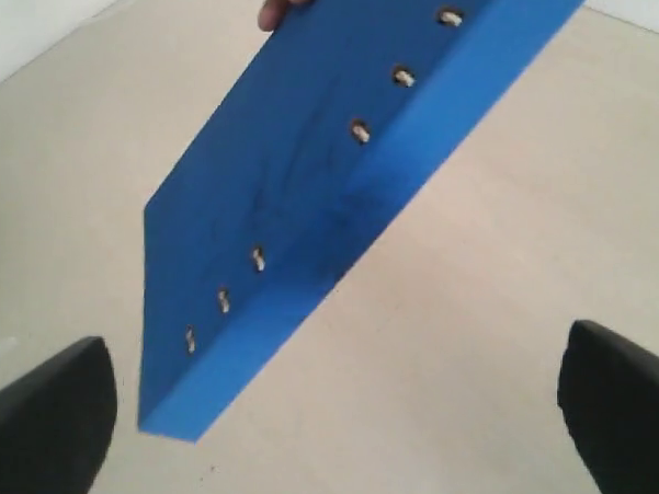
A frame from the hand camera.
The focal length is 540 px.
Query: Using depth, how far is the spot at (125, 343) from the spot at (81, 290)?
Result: The spot at (125, 343) and the spot at (81, 290) sit about 8.3cm from each other.
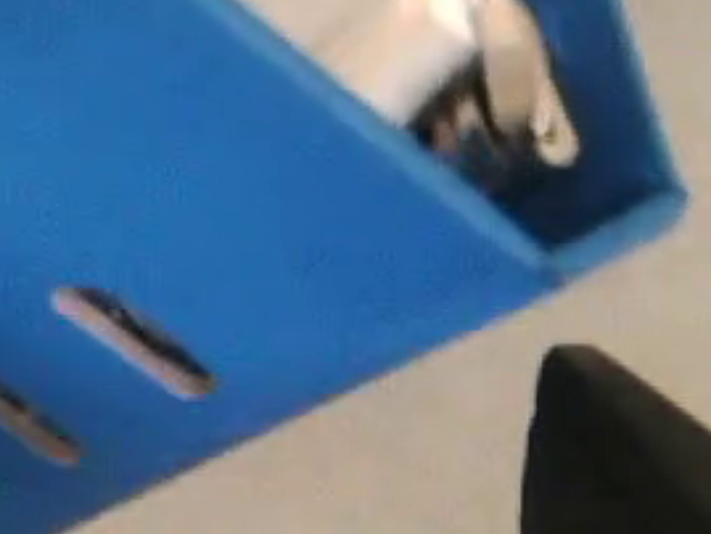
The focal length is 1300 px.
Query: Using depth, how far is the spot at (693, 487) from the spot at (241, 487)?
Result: The spot at (693, 487) and the spot at (241, 487) sit about 13.1cm from each other.
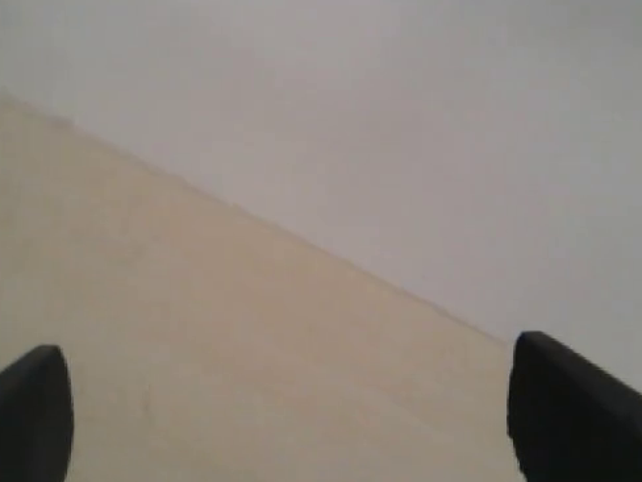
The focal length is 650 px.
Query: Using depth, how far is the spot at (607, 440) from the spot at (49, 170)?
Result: The spot at (607, 440) and the spot at (49, 170) sit about 53.9cm from each other.
